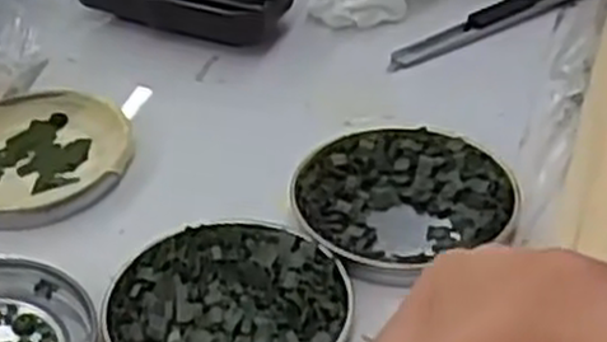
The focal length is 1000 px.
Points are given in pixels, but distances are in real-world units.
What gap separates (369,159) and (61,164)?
12.4 centimetres

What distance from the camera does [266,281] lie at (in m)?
0.334

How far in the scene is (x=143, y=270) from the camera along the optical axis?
0.340 m

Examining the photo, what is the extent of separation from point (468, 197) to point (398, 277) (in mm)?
45

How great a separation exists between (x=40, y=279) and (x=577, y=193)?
193 mm

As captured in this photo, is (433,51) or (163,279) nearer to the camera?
(163,279)

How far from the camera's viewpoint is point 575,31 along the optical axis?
473mm

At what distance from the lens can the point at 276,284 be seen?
330mm

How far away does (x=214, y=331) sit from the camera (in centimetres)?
32.2

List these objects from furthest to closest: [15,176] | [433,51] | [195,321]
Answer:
[433,51] → [15,176] → [195,321]

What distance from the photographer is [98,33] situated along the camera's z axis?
1.627 feet

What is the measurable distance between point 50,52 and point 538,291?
1.145ft

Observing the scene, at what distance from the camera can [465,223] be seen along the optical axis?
35.6 cm

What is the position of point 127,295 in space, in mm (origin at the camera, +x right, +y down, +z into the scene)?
(-59, 42, 332)

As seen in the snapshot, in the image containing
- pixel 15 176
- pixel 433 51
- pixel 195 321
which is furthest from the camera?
pixel 433 51

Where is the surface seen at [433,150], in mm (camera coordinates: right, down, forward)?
(49, -8, 384)

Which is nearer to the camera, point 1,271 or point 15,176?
point 1,271

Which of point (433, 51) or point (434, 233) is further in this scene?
point (433, 51)

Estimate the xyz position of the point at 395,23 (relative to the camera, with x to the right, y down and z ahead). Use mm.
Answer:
(44, -71, 480)

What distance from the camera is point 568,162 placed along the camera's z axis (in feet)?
1.265

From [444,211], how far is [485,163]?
0.025 m

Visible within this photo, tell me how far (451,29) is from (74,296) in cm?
22.5

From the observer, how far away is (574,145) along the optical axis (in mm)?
392
